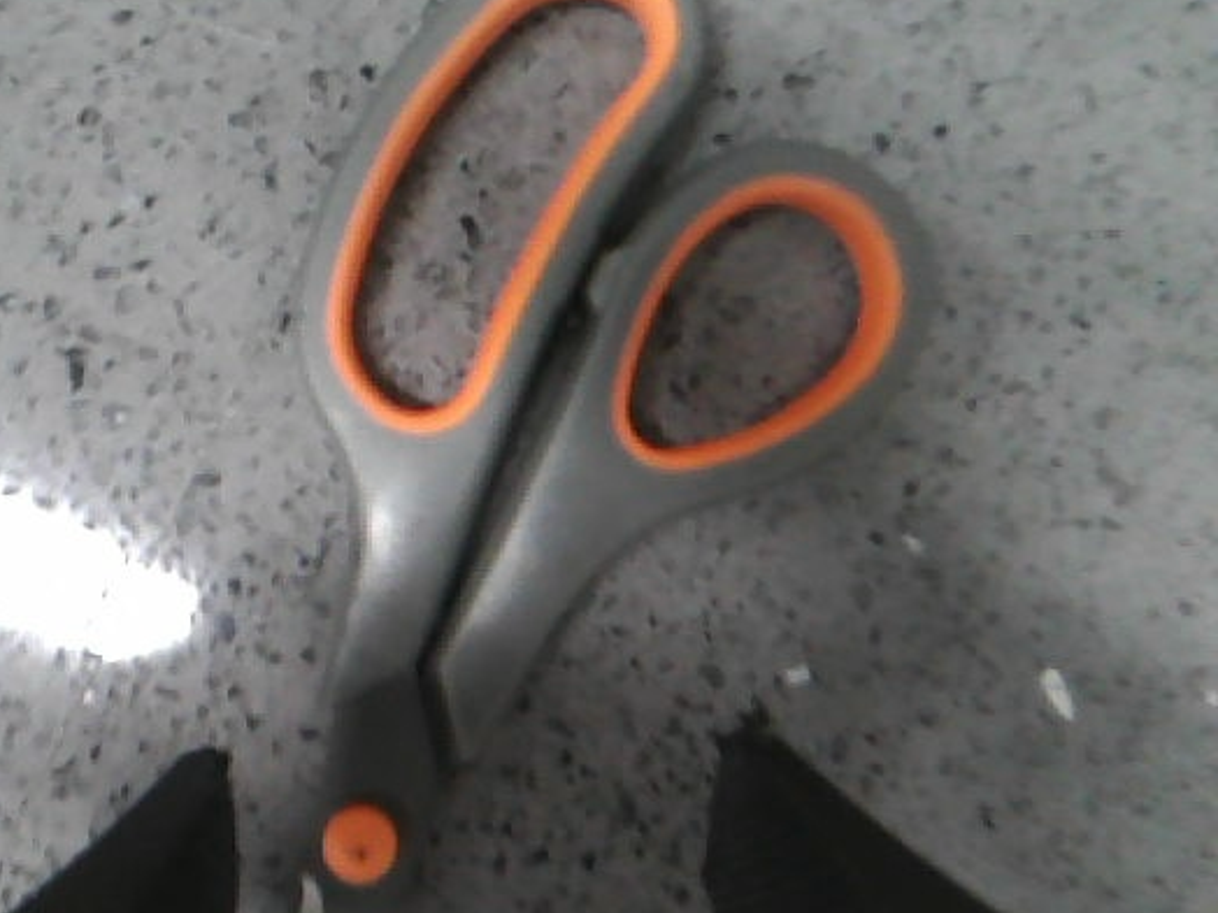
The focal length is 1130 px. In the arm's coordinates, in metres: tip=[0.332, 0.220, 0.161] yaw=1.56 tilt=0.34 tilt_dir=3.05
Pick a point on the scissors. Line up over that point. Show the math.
Scissors: pixel (470, 570)
Going straight down, the gripper lands at: (479, 747)
Offset right in the picture ~ -0.001 m
Offset up in the picture ~ 0.024 m
Picture right, in the arm's axes = (cos(yaw), sin(yaw)) = (cos(1.56), sin(1.56)) = (0.011, 1.000)
Picture up, in the arm's axes = (-sin(yaw), cos(yaw)) = (-1.000, 0.011)
Move = offset right * picture right + offset up * picture up = -0.001 * (0.011, 1.000) + 0.024 * (-1.000, 0.011) = (-0.024, -0.001) m
New position = tip + move = (0.332, 0.220) + (-0.024, -0.001) = (0.308, 0.219) m
Length of the move = sqrt((-0.024)**2 + (-0.001)**2) = 0.024 m
Already lined up (within 0.02 m)? 0.024 >= 0.02, so no
